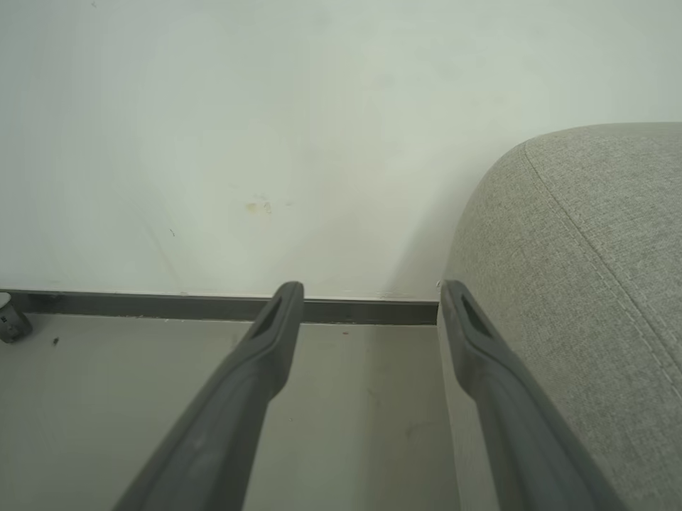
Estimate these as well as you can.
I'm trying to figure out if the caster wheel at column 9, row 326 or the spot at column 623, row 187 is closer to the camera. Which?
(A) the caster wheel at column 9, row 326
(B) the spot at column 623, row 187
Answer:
(B)
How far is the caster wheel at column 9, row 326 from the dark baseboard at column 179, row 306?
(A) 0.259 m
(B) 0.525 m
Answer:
(A)
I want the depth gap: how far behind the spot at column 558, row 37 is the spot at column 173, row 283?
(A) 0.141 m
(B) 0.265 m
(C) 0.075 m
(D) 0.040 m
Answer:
(B)
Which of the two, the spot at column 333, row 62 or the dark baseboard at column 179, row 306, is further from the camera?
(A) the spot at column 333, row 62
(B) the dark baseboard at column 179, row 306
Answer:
(B)
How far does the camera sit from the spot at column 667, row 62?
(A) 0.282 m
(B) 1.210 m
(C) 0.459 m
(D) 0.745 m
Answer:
(A)
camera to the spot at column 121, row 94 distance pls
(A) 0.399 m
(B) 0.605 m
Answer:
(A)
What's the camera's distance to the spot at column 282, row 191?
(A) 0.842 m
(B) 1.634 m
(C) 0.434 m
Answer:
(C)
